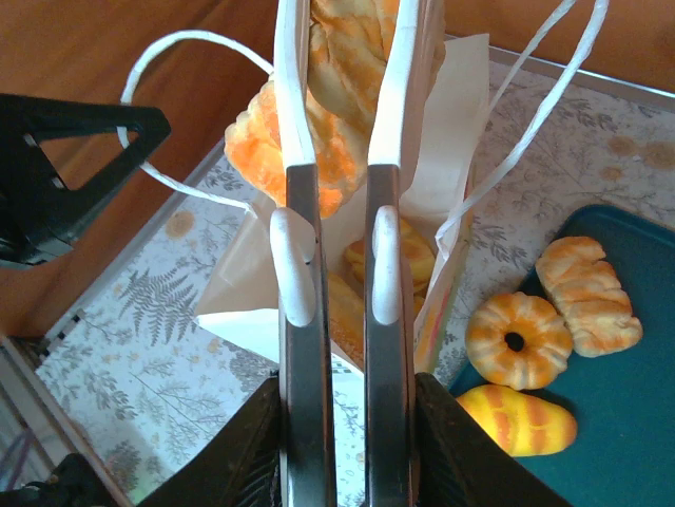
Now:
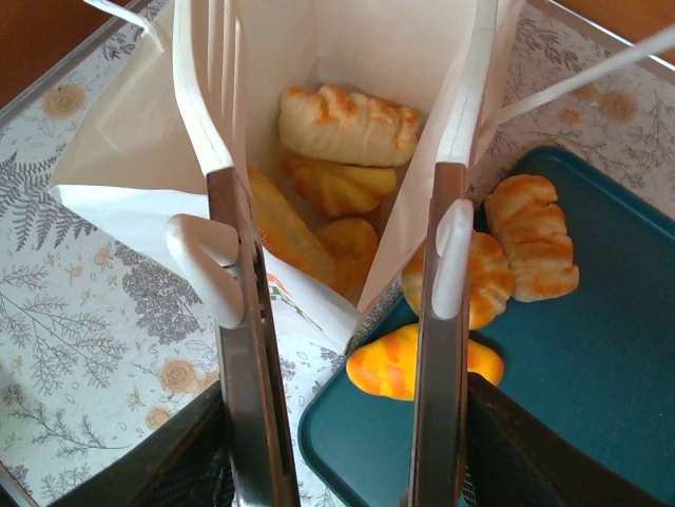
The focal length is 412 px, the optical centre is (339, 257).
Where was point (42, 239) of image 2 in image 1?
[169, 335]
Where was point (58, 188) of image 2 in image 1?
[199, 317]
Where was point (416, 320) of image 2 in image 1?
[484, 382]
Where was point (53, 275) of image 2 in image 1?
[178, 363]
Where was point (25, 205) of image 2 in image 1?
[156, 309]
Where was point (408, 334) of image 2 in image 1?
[476, 396]
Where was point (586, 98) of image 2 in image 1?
[627, 153]
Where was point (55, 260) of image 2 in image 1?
[179, 351]
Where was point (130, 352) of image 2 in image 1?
hidden
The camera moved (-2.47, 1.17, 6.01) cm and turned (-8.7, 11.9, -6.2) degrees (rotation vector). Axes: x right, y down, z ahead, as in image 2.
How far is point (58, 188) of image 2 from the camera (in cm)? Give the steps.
In image 1: (199, 317)
Lens distortion: small
Without the rotation = (199, 317) rotated by (8.7, -11.9, 6.2) degrees = (93, 235)
Shift in y = 235 − 188 = 47 px
Pixels from centre = 235 − 257 = -22 px
Depth = (focal length × move down − pixels from centre × move ahead) / shift = (412 × 1.17 − (-22) × 6.01) / 47 = (482.04 − (-132.22)) / 47 = 614.26 / 47 = 13.1 cm
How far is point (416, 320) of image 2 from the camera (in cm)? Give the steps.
In image 1: (484, 382)
Lens distortion: small
Without the rotation = (484, 382) rotated by (8.7, -11.9, 6.2) degrees = (380, 321)
Shift in x = 380 − 416 = -36 px
Pixels from centre = 380 − 339 = 41 px
Depth = (focal length × move right − pixels from centre × move ahead) / shift = (412 × (-2.47) − 41 × 6.01) / (-36) = (-1017.64 − 246.41) / (-36) = -1264.05 / (-36) = 35.1 cm
